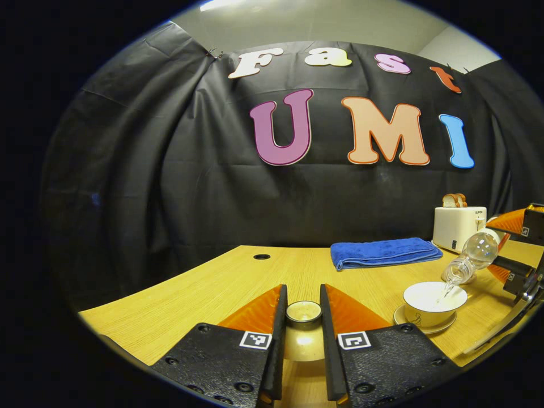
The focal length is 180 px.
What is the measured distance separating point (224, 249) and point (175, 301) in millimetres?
456

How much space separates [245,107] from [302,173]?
43.5 centimetres

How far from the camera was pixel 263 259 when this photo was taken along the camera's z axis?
53.7cm

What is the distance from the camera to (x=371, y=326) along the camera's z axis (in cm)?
6.2

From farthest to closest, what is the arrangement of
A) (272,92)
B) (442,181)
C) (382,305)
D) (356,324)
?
1. (272,92)
2. (442,181)
3. (382,305)
4. (356,324)

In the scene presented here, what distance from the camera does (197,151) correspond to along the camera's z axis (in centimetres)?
64.4

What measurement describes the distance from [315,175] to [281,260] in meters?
0.356

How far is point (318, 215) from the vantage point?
25.16 inches

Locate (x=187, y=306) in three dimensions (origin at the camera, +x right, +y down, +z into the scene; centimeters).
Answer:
(-15.2, 18.9, 23.6)

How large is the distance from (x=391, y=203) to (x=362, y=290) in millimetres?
418

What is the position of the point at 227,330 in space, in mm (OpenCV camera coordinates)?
(-25, 67, 65)

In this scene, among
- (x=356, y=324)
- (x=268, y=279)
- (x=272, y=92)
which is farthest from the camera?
(x=272, y=92)

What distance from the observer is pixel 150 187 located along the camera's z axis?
51.9cm

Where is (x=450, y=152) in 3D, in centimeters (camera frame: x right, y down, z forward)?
(70.4, -25.3, 43.6)

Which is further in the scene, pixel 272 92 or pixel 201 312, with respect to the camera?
pixel 272 92

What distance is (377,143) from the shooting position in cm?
55.2

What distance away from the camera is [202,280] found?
0.357m

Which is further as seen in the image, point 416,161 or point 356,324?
point 416,161

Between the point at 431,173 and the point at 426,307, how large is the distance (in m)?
0.639

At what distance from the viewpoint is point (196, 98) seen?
0.631 meters

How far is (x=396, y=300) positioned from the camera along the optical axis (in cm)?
21.0

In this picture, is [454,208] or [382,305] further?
[454,208]

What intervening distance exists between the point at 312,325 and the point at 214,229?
652 mm
